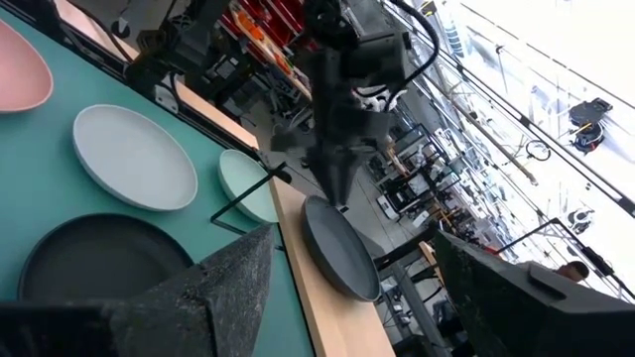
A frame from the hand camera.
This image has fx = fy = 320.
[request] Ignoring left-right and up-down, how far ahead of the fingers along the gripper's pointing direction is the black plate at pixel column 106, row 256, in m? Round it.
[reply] Close to 0.22 m.
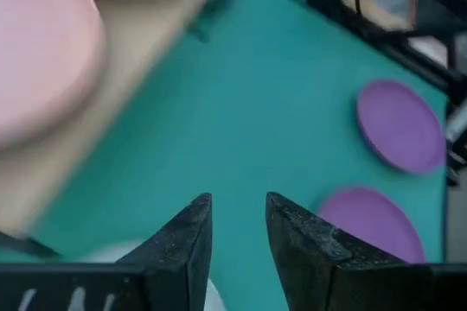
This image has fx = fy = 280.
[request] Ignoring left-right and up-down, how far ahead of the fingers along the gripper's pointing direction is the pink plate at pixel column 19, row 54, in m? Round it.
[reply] Close to 0.12 m.
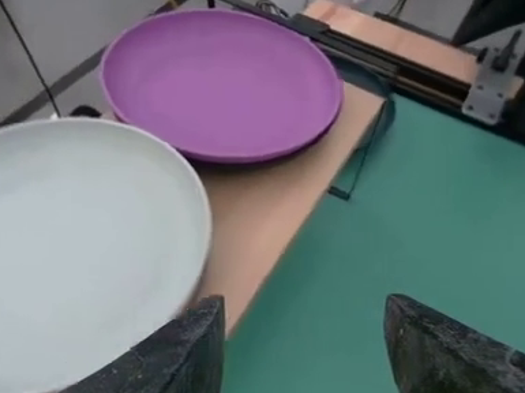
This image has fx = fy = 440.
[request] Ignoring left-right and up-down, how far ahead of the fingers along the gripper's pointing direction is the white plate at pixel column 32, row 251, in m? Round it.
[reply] Close to 0.16 m.
